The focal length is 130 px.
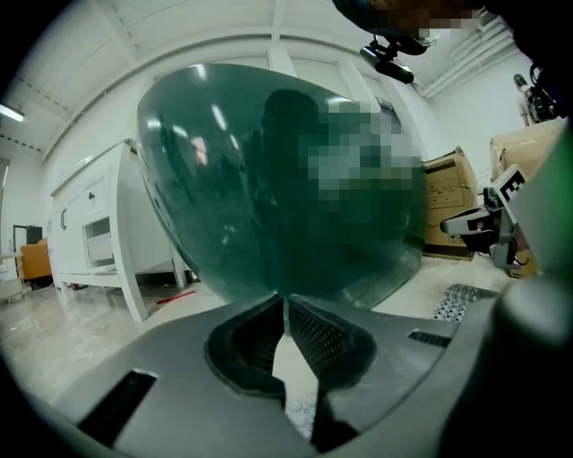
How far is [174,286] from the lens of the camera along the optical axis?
0.671 metres

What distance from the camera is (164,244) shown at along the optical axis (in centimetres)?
62.9

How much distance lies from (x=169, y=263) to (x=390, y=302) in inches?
43.98

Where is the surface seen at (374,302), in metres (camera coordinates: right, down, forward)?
(0.260, 0.219, 0.330)

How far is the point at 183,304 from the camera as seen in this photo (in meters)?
0.473

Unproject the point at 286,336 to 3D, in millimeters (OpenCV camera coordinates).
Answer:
(-1, 279, 295)

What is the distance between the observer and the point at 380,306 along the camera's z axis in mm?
330

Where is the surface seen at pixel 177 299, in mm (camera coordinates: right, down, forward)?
(-536, 348, 517)

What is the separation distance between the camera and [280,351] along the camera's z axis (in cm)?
24.8

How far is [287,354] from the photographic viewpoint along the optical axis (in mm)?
238

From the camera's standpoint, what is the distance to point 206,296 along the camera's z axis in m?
0.551

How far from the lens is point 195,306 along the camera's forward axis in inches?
18.25

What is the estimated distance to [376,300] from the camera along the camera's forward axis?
1.087 ft
